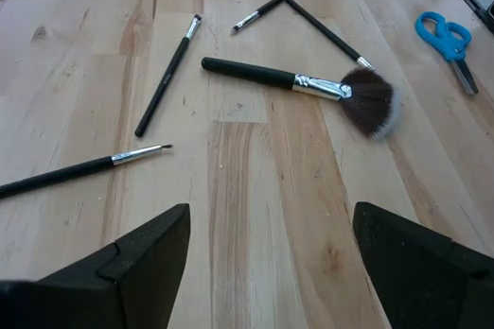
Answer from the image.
Input: To aim straight at the fluffy black brush at (365, 94), how far up or down in the tool frame should the gripper travel?
Output: 25 mm up
Input: Would the gripper still be short of the fluffy black brush at (365, 94) after advancing 200 mm in the direction it points?
Output: no
Input: For alignment with the fluffy black brush at (365, 94), what lateral step should the arm take?
Output: 79 mm to the right
